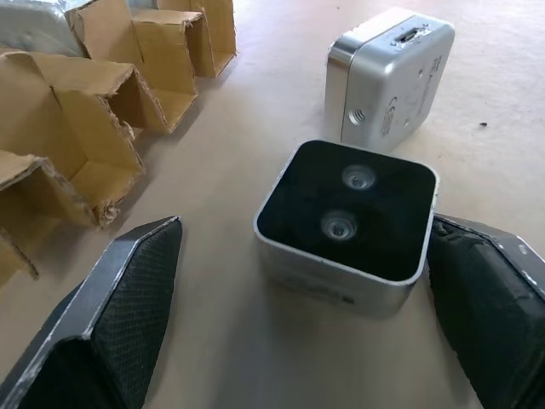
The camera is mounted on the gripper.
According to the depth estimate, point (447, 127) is 13 cm from the camera.
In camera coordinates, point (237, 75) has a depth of 17 cm.
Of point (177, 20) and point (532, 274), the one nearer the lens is point (532, 274).
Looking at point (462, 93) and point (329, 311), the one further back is point (462, 93).
